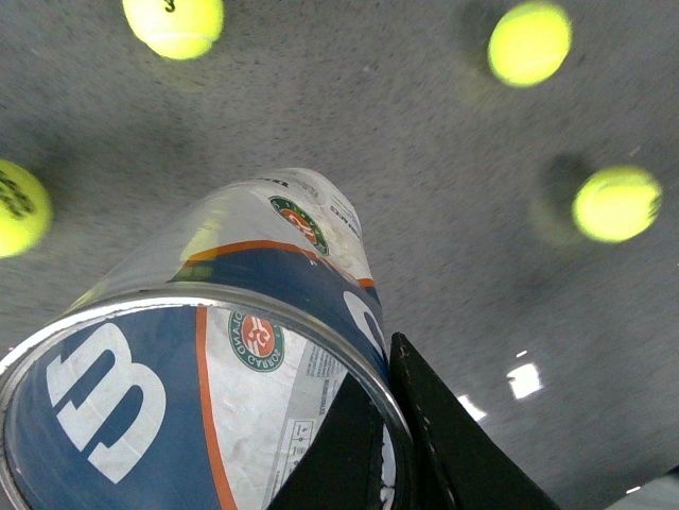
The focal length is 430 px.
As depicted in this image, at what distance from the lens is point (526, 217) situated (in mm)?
407

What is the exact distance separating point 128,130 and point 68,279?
0.125 metres

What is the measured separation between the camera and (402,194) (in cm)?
38.0

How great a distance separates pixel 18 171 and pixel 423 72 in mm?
332

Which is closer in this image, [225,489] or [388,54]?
[225,489]

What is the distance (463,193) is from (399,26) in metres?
0.164

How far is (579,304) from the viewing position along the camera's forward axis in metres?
0.420

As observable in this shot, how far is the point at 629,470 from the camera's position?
43.1 centimetres

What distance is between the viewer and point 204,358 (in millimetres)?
136

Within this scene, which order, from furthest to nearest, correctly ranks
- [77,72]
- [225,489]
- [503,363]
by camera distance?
[503,363] > [77,72] > [225,489]

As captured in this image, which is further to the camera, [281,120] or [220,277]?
[281,120]

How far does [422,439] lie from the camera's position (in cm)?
6.8

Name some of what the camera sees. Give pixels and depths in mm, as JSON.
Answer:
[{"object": "can", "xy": [212, 351], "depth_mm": 138}]

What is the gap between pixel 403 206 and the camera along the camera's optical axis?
380 millimetres

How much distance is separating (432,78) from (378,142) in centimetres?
8.3

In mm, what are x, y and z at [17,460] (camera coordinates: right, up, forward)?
(-65, -40, 85)

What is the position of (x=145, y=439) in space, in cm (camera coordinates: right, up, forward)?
(-5.2, -4.8, 11.4)

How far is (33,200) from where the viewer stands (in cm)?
28.7
